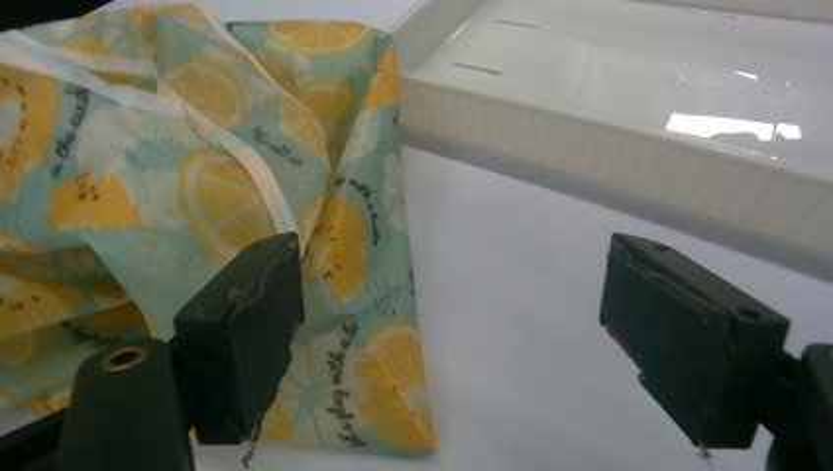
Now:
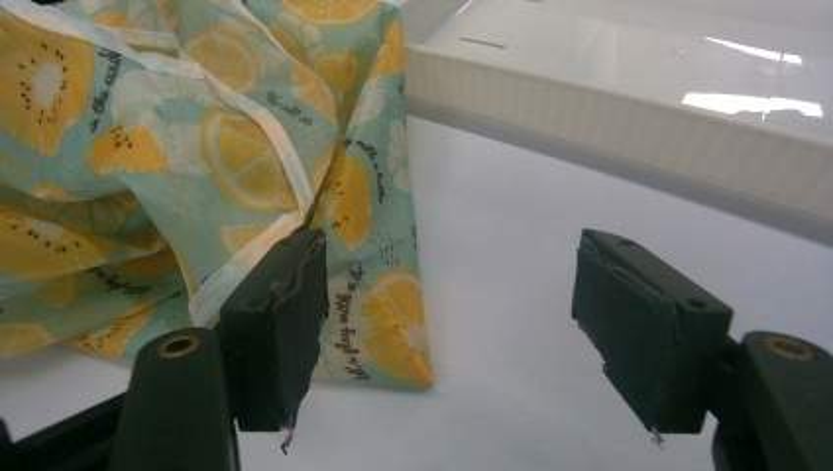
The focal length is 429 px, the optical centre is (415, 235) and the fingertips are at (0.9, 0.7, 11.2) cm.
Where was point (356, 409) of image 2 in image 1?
out of view
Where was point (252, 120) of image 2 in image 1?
[236, 161]
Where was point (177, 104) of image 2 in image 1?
[152, 148]
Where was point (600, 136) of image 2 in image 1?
[604, 169]
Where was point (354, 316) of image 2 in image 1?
[348, 378]
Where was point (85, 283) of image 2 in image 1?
[47, 336]
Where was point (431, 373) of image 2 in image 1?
[433, 438]
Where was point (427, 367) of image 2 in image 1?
[429, 432]
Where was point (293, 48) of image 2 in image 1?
[281, 76]
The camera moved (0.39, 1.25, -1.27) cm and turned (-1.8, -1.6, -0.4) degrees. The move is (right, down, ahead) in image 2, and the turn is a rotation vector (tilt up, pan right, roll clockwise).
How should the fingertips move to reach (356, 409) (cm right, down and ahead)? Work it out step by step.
Match in image 1: out of view, so can't triangulate
Depth: about 16.1 cm
Right of the camera = (x - centre x) * depth / focal length = (356 - 415) * 16.1 / 429 = -2.2 cm
Down from the camera = (y - centre y) * depth / focal length = (409 - 235) * 16.1 / 429 = 6.5 cm
Offset = (right, down, depth) - fingertips = (-2.2, 6.5, 16.1) - (0.9, 0.7, 11.2) = (-3.1, 5.8, 4.9) cm
Would the fingertips close on that exact spot? no
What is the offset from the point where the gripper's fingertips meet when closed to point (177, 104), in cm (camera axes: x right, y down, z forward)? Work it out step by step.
Match in image 1: (152, 148)
Lens distortion: small
Corrected for the turn = (152, 148) rotated by (1.8, 1.6, 0.4) degrees = (167, 134)
Parallax in y = 134 - 104 = 30 px
Pixels from centre = 134 - 235 = -101 px
Depth = (focal length * move down - pixels from centre * move ahead) / parallax = (429 * 1.25 - (-101) * (-1.27)) / 30 = (536.25 - 128.27) / 30 = 407.98 / 30 = 13.6 cm
Right of the camera = (x - centre x) * depth / focal length = (177 - 415) * 13.6 / 429 = -7.5 cm
Down from the camera = (y - centre y) * depth / focal length = (104 - 235) * 13.6 / 429 = -4.2 cm
Offset = (right, down, depth) - fingertips = (-7.5, -4.2, 13.6) - (0.9, 0.7, 11.2) = (-8.4, -4.9, 2.4) cm
Would the fingertips close on that exact spot? no
